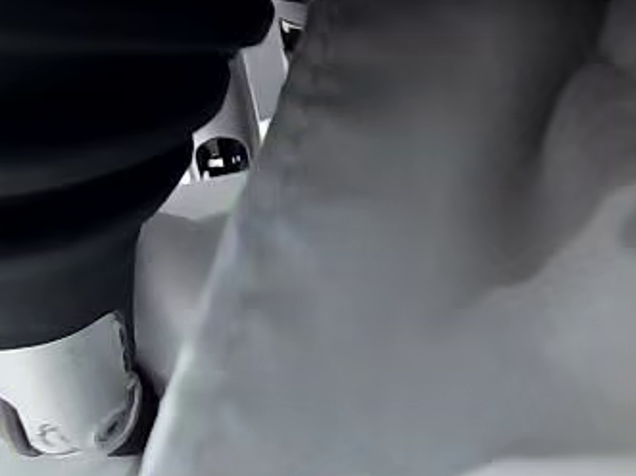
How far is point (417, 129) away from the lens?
0.084m

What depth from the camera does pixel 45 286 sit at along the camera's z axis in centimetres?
9.1

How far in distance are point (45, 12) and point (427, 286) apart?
0.183 feet

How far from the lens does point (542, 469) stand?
0.066 meters

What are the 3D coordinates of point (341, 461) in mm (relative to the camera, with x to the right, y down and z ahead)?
(4, 38, 95)

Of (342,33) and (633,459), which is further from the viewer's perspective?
(342,33)

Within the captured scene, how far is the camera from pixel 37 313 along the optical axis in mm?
104

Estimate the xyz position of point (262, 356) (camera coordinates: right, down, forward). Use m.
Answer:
(-0.009, 0.019, 0.090)

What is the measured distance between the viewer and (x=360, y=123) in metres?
0.087

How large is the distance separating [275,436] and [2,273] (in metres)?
0.057

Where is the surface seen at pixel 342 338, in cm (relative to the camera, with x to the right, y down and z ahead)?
(0.4, 1.5, 8.4)

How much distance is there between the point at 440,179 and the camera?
0.267 feet

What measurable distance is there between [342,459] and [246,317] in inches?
1.21

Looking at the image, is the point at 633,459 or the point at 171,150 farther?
the point at 171,150

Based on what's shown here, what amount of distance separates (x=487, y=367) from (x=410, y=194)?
0.086ft

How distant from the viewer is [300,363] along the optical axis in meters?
0.094

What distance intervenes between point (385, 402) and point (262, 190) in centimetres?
3.6

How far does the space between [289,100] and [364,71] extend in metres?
0.012

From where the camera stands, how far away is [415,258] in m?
0.080

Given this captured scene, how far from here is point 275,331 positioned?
8.6 centimetres
